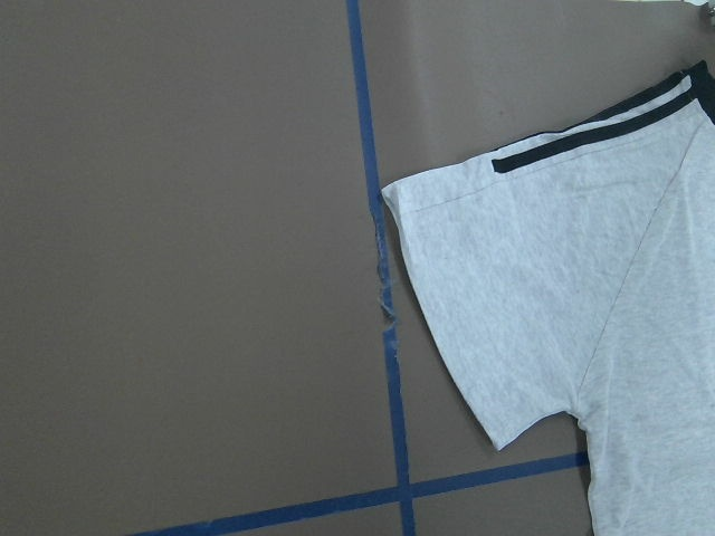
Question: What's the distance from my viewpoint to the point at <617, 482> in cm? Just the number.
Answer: 40.0

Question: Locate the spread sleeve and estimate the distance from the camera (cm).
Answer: <525, 290>, 41.6 centimetres

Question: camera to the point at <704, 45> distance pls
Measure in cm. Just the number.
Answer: 51.0

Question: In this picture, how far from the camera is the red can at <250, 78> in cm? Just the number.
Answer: No red can in this image

